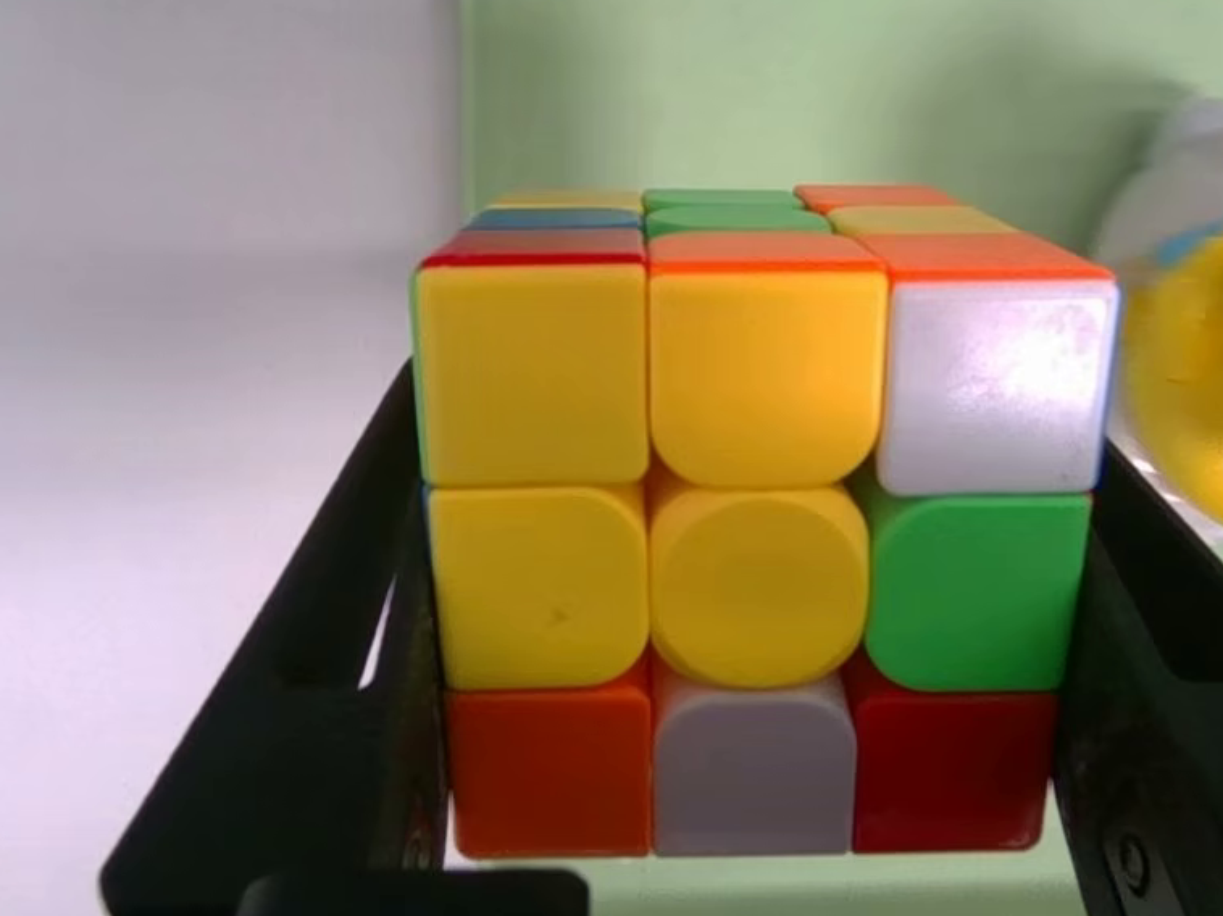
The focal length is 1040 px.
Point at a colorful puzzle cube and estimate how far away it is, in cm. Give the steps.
Position in the image: (759, 558)
Opposite edges: (649, 587), (868, 587)
Apparent span = 868 − 649 = 219 px
True span ≈ 2.1 cm
Depth = focal length × true span / apparent span = 1040 × 2.1 / 219 = 10.0 cm
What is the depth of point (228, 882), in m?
0.067
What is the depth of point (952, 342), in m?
0.094
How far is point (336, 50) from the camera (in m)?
0.219
